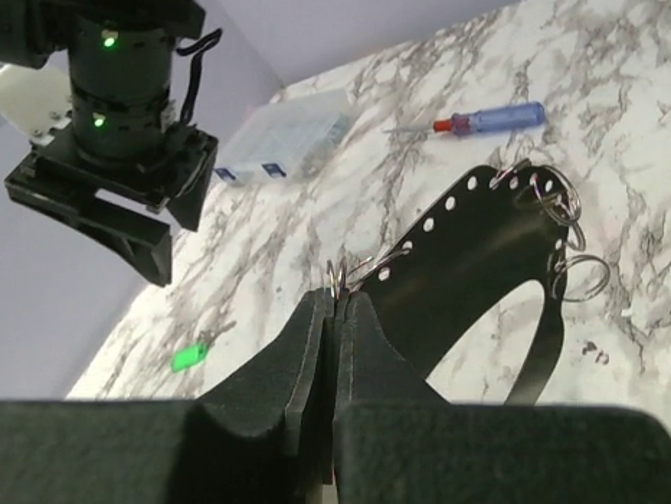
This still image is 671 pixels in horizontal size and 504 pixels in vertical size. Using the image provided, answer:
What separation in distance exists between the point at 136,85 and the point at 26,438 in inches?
12.40

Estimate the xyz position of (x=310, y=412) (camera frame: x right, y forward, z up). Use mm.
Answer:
(-3, 77, -22)

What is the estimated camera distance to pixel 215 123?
922 millimetres

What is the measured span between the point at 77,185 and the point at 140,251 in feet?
0.198

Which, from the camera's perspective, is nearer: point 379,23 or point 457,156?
point 457,156

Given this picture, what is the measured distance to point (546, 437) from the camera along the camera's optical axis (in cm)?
3.3

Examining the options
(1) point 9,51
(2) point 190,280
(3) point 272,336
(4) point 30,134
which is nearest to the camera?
(1) point 9,51

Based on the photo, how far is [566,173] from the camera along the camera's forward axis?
46.0 cm

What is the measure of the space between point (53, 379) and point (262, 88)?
578 mm

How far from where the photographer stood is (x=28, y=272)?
69.7 centimetres

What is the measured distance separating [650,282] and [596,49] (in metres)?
0.303

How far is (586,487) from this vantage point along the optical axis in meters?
0.031

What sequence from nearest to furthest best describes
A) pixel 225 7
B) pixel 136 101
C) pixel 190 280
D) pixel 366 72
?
pixel 136 101, pixel 190 280, pixel 366 72, pixel 225 7

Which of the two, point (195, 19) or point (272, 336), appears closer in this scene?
point (195, 19)

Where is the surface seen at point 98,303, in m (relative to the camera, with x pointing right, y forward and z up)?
(-0.312, 0.761, -0.067)

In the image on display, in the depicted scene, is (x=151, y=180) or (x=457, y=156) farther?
(x=457, y=156)

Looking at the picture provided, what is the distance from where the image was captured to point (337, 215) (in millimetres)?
623

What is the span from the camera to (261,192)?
773 millimetres

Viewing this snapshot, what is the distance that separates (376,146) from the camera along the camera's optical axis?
675 millimetres

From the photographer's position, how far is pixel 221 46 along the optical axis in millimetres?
942

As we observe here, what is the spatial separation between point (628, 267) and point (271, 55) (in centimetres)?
78.9

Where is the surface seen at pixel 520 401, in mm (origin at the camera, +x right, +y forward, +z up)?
(117, 353, -94)

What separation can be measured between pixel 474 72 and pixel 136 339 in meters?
0.519
